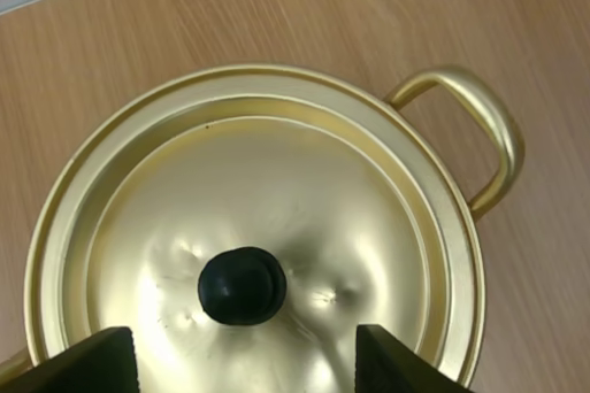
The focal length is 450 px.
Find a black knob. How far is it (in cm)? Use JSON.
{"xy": [242, 285], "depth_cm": 13.8}
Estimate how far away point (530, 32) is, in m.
0.233
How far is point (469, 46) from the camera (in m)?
0.236
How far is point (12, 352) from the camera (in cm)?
24.6
